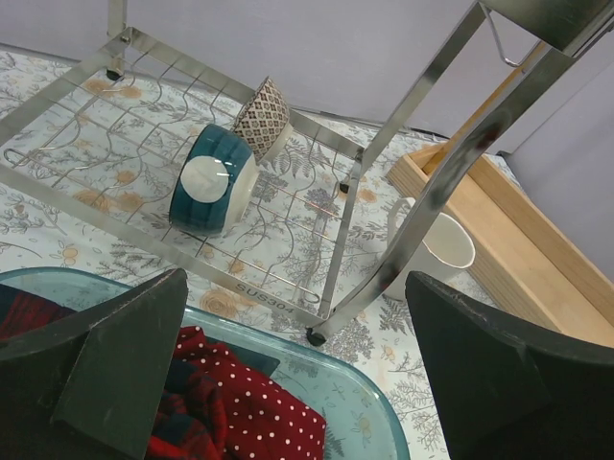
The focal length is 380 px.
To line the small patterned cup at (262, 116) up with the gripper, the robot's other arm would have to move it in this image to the right.
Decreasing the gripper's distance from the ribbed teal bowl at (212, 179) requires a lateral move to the left.
